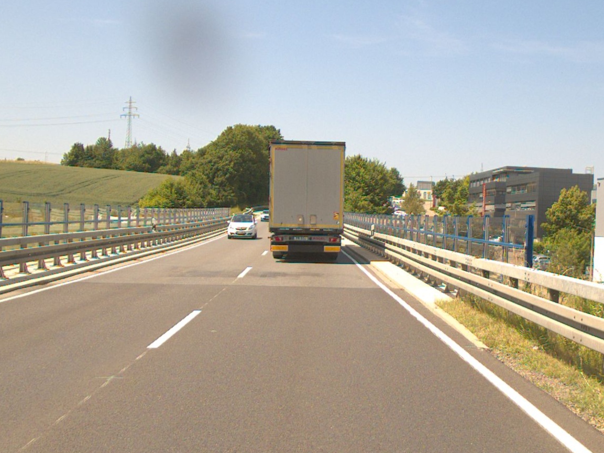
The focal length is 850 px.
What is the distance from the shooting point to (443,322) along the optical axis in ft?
42.5

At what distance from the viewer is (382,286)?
789 inches

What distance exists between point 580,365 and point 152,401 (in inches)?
173

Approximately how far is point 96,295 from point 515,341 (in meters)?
9.03

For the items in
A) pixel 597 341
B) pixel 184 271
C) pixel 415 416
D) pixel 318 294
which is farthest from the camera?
pixel 184 271

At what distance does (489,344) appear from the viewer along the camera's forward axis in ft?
35.1

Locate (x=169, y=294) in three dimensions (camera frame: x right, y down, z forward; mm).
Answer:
(-2635, 1290, 17118)

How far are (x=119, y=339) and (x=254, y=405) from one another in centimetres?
422

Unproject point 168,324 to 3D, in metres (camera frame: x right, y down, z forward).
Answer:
(-1.91, 1.35, 12.30)

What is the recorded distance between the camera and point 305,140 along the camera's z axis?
92.4 ft

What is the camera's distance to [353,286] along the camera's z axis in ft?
64.6

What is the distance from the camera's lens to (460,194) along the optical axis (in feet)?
182

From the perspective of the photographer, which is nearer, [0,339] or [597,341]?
[597,341]

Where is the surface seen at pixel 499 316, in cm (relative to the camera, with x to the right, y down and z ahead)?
(291, 127, 1235)

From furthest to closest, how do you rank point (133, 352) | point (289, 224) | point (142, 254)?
point (142, 254), point (289, 224), point (133, 352)

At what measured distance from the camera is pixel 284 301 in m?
16.0

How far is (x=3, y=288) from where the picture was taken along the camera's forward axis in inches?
671

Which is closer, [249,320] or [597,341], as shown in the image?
[597,341]

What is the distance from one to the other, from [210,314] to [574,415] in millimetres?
7846

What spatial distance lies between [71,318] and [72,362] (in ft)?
13.3

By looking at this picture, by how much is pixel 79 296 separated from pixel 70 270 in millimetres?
6094

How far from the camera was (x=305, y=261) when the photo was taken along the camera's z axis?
100ft

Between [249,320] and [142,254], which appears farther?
[142,254]
